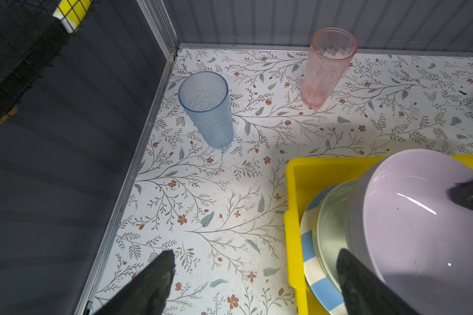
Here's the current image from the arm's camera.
If a crop mistakenly cut the part of the green bowl located at (329,240) out of the photo, which half was removed, right or left? Right.
Cutting a strip off one side of this photo to lose the pink tumbler located at (333,49) but keep the blue tumbler located at (203,93), which side should I cut, right or left? Right.
Judging by the camera image, is 'the gripper is not to the right of the pink tumbler located at (333,49)' true or false? True.
